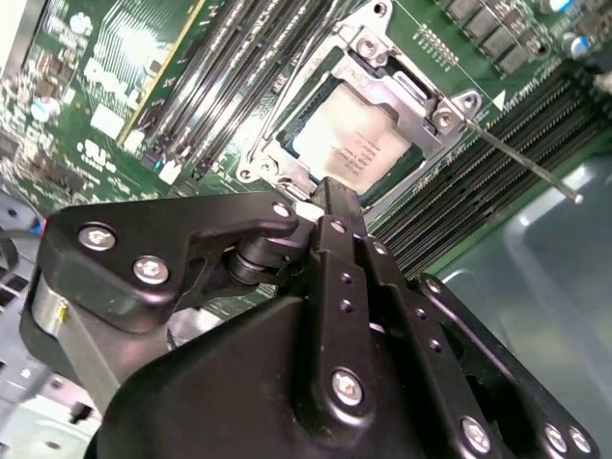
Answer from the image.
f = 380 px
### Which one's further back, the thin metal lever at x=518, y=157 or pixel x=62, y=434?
pixel x=62, y=434

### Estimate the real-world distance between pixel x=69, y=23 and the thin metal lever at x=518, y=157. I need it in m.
0.188 meters

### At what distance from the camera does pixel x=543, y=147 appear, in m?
0.176 meters

